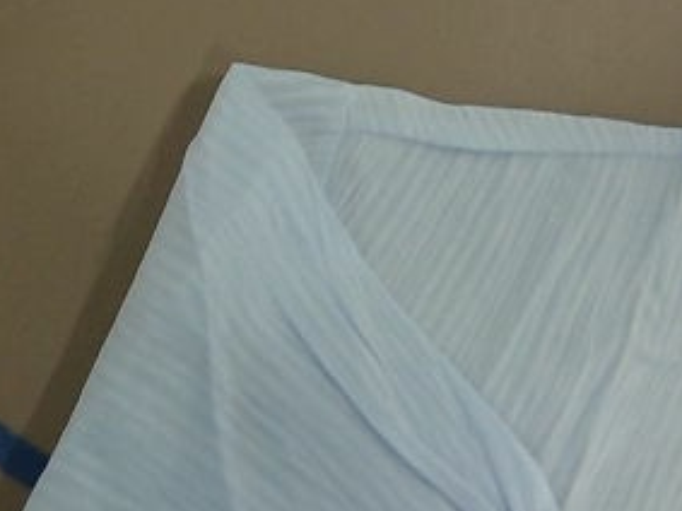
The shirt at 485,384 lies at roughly 370 millimeters from the camera.
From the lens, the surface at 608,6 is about 418 millimeters away.
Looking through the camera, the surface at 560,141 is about 400 millimeters away.
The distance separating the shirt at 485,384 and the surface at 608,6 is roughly 151 millimeters.
